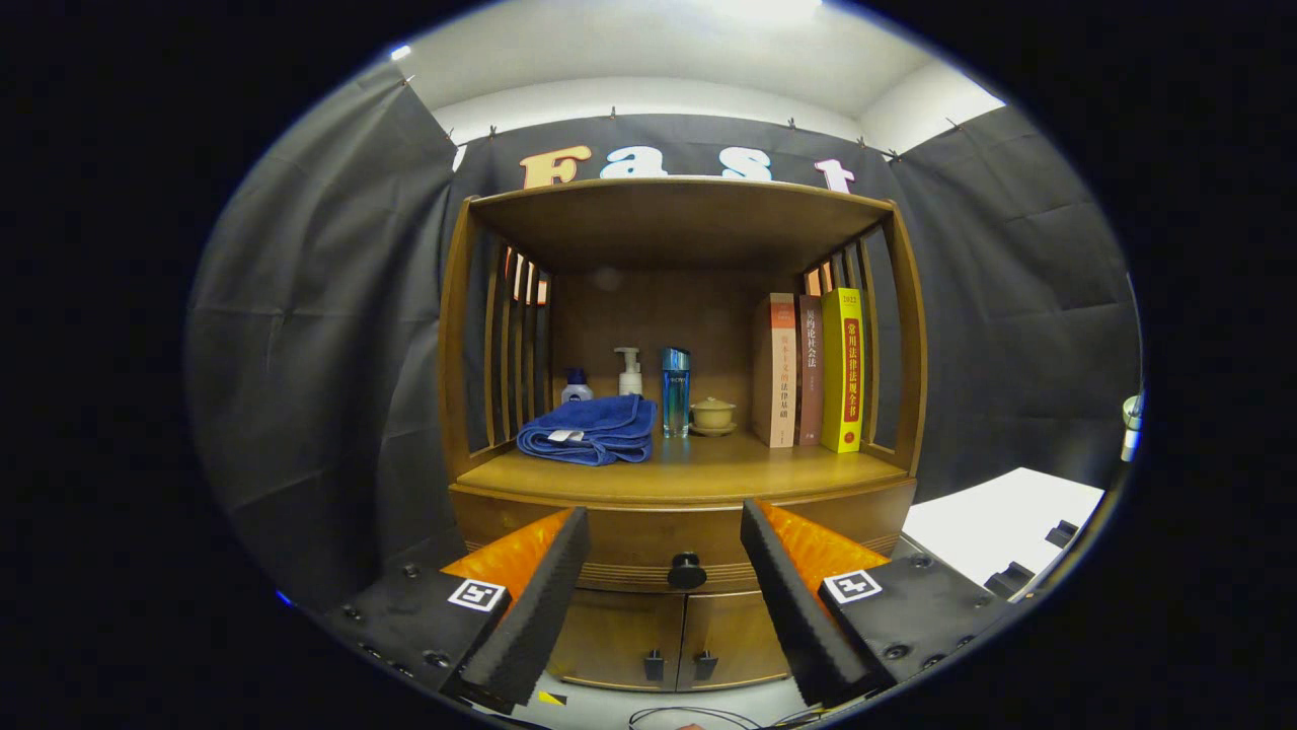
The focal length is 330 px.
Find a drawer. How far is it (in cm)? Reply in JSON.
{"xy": [628, 533], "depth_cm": 30.1}
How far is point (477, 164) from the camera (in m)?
0.98
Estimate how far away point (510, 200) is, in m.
0.32
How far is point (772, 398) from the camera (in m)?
0.50
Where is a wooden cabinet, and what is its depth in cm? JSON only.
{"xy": [681, 336], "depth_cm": 67.9}
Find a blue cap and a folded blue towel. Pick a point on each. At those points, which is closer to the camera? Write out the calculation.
Blue cap: pixel (576, 385), depth ~ 64.7 cm
Folded blue towel: pixel (589, 429), depth ~ 44.6 cm
Depths: 44.6 < 64.7
Answer: folded blue towel
